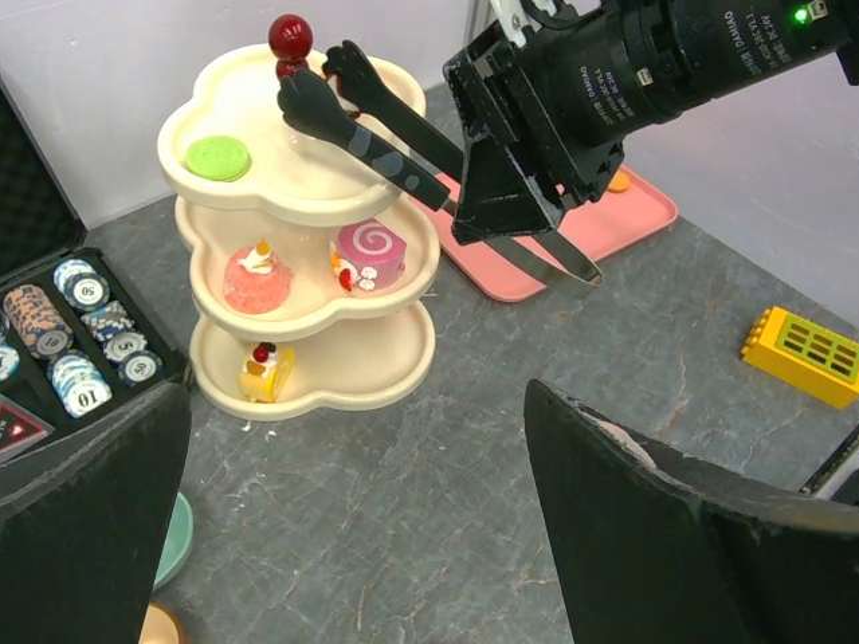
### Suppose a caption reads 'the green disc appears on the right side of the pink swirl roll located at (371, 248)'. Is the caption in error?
Yes.

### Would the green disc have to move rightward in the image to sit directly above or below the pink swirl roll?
Yes.

